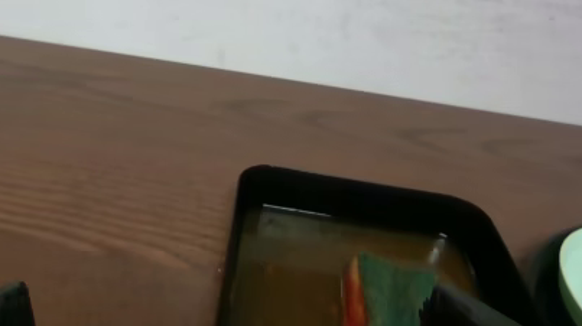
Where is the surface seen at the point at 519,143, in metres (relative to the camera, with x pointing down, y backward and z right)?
(-0.023, -0.574, 0.259)

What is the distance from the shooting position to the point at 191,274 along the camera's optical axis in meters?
0.308

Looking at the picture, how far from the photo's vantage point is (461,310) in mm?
88

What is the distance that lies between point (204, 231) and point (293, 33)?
313mm

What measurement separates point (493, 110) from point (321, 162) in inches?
11.59

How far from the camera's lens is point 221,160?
426mm

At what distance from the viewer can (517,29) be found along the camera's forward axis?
0.572 m

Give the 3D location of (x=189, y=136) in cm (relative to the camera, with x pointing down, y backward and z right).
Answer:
(-2.6, -44.8, -9.9)

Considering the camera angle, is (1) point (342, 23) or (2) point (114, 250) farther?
(1) point (342, 23)

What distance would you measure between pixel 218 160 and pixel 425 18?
0.309m

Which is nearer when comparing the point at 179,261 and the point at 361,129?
the point at 179,261

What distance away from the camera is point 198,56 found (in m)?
0.581

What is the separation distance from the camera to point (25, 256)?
28.8 centimetres

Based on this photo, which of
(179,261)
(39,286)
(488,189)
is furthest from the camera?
(488,189)

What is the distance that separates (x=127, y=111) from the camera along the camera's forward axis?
0.464 m

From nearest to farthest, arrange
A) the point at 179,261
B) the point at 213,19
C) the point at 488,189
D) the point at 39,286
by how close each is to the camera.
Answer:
1. the point at 39,286
2. the point at 179,261
3. the point at 488,189
4. the point at 213,19

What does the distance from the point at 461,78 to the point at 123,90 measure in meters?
0.409

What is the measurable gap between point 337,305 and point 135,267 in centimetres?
13.4

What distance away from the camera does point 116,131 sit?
1.409 feet

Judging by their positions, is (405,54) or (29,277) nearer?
(29,277)

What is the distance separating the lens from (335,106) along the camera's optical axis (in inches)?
22.21

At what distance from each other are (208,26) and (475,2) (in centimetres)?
30.9

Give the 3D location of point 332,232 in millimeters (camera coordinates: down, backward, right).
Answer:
(53, -369, 30)
